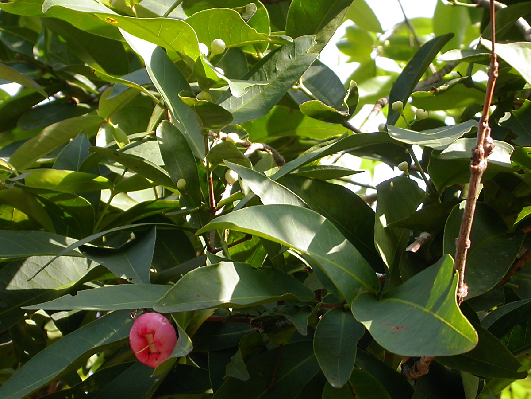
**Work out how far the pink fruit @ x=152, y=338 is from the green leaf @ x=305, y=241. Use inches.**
5.7

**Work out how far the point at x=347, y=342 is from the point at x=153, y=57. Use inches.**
12.8

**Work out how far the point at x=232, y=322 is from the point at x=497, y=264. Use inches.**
9.4

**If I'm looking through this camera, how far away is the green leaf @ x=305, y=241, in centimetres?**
57.9

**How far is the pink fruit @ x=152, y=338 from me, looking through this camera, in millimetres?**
604

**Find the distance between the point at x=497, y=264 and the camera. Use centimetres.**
64.0

